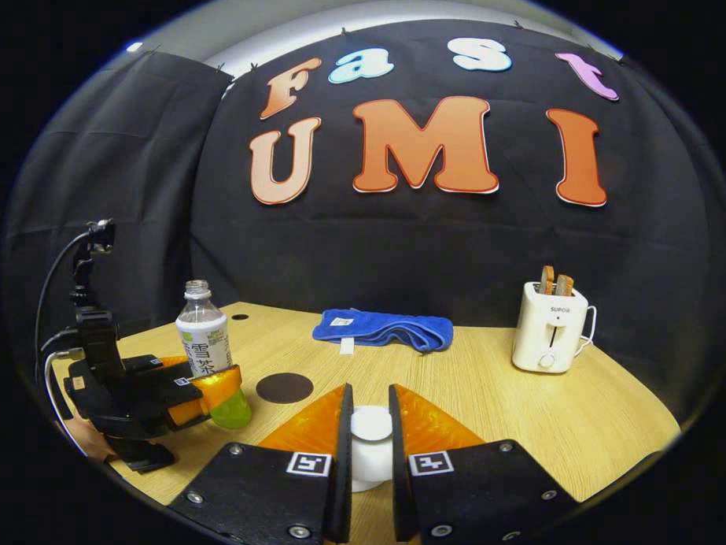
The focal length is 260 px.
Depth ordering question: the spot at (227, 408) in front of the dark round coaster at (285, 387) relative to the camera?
Yes
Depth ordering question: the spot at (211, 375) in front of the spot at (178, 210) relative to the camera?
Yes
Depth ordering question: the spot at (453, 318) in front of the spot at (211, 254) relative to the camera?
Yes
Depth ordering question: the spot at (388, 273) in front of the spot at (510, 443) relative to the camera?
No
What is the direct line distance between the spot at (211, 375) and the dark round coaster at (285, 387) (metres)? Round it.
About 0.19 m
